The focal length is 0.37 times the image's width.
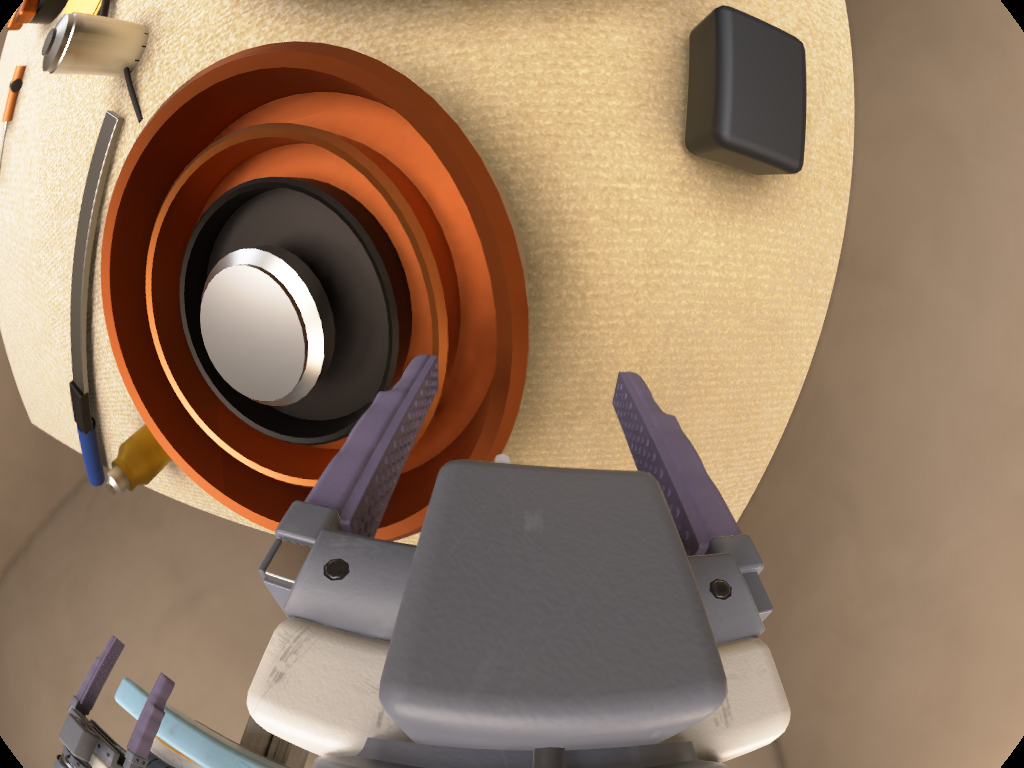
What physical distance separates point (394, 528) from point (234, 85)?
0.926 feet

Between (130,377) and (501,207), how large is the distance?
30.3cm

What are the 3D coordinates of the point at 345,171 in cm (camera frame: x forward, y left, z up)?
(17.9, 9.7, 12.4)

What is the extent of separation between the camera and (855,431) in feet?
2.49

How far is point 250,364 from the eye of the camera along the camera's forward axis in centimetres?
18.5

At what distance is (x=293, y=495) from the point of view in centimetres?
26.1

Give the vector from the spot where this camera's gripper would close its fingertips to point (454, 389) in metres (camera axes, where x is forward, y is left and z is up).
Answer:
(0.072, 0.044, -0.005)

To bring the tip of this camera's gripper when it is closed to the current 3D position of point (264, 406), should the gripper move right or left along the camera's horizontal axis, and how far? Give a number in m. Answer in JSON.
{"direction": "left", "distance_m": 0.200}

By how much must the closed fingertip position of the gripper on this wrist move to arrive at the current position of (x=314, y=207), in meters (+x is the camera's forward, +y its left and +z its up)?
(0.018, 0.126, 0.104)

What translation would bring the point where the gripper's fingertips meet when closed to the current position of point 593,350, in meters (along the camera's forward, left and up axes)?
(0.069, -0.046, 0.020)

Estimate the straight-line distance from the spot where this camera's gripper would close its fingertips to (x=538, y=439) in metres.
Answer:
0.11

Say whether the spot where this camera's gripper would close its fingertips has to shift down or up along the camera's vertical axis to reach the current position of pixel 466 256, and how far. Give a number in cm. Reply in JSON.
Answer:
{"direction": "up", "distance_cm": 7.0}

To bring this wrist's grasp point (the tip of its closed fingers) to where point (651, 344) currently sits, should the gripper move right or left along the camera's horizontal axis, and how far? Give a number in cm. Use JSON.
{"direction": "right", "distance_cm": 8.5}

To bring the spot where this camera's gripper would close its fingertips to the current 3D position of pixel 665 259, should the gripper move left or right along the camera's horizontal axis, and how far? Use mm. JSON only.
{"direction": "right", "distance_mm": 87}

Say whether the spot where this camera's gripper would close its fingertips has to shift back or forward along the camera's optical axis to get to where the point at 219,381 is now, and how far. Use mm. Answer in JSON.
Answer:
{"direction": "forward", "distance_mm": 56}

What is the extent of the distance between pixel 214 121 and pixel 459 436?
27.7 cm

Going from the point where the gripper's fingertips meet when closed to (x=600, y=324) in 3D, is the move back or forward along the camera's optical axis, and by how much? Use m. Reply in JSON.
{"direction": "forward", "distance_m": 0.061}

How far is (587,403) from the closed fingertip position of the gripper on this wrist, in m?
0.10

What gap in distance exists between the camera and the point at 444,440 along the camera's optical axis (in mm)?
260

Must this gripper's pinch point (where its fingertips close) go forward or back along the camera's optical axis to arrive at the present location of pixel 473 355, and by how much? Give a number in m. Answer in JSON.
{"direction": "forward", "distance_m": 0.061}
